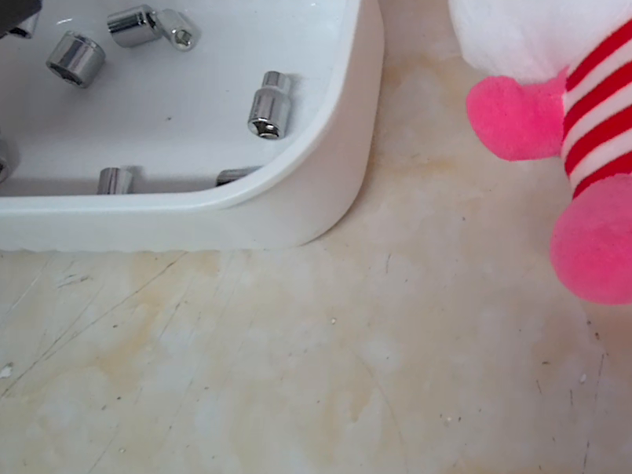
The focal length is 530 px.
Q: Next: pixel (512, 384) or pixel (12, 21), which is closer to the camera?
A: pixel (512, 384)
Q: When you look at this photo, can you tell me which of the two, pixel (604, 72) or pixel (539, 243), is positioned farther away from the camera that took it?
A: pixel (539, 243)
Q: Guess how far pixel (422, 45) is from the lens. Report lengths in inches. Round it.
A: 11 inches
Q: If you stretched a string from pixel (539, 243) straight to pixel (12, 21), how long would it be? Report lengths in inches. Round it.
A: 8 inches
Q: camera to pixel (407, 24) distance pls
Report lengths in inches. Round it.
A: 11 inches
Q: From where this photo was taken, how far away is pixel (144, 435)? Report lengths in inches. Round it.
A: 10 inches
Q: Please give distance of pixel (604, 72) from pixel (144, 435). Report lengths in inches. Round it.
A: 9 inches
